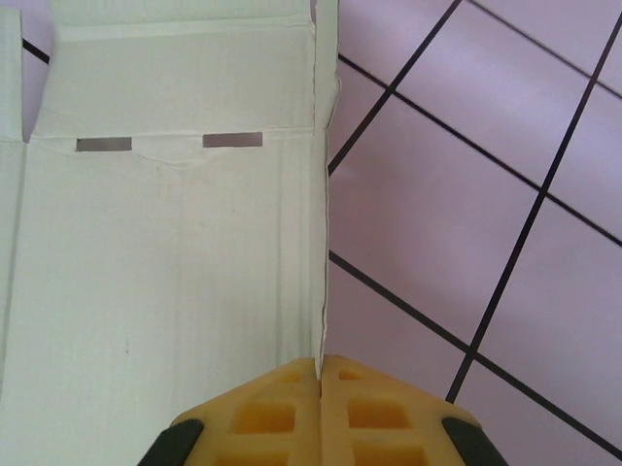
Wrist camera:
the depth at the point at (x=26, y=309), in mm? approximately 122 mm
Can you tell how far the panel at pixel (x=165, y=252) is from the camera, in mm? approximately 123 mm
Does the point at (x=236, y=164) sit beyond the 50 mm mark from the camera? yes
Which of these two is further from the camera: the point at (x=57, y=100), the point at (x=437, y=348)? the point at (x=437, y=348)
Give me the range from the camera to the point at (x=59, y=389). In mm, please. approximately 117 mm
